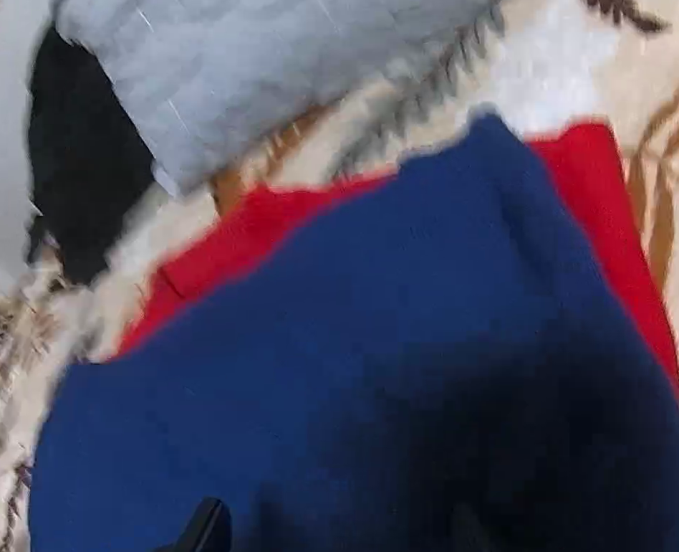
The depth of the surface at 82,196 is 51.3 centimeters.
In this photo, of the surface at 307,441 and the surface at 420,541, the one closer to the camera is the surface at 420,541.
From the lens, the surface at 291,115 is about 32.6 centimeters away.
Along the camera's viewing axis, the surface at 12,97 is 74.5 centimeters out.
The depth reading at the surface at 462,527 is 8.8 centimeters.
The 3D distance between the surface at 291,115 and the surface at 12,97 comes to 87.1 centimeters.
